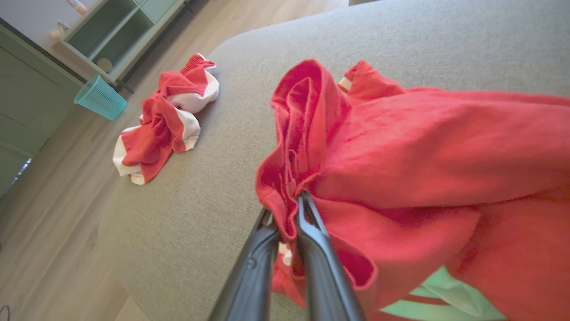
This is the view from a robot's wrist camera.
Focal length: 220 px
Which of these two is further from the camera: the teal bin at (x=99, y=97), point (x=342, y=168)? The teal bin at (x=99, y=97)
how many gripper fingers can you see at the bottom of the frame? There are two gripper fingers visible.
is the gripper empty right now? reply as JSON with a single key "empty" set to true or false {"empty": false}
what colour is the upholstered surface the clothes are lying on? The upholstered surface is grey.
